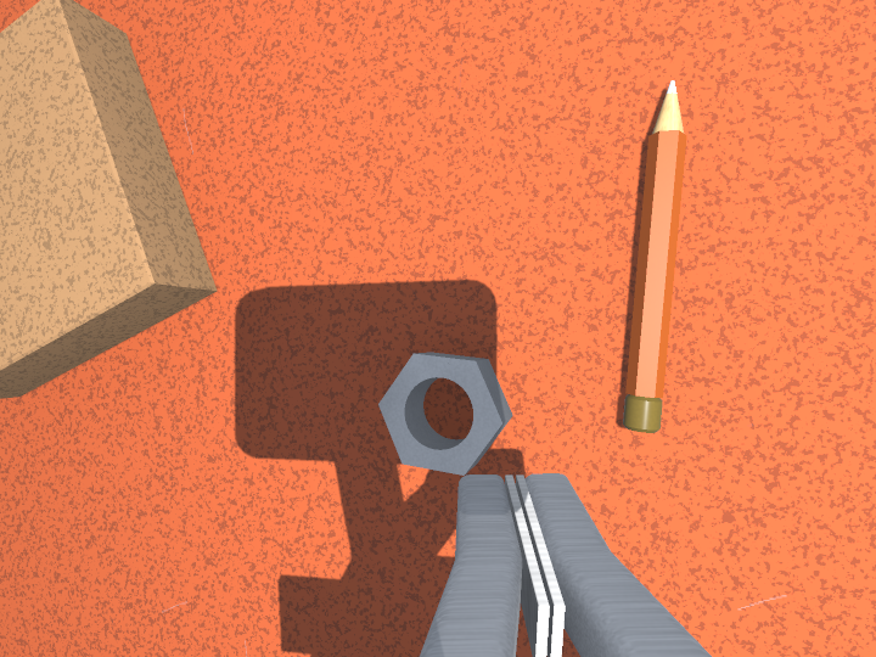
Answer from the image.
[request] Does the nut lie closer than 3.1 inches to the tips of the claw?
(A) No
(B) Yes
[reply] B
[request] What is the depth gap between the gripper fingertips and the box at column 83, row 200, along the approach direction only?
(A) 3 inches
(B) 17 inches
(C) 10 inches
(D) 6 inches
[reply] A
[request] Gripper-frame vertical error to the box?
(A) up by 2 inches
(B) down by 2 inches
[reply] A
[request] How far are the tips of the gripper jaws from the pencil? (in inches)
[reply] 3 inches
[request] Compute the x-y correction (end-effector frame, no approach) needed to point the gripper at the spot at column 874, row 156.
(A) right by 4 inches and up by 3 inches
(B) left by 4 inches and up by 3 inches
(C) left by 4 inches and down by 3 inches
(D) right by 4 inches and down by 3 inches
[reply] A
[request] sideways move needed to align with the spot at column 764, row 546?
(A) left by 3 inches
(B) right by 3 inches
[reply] B
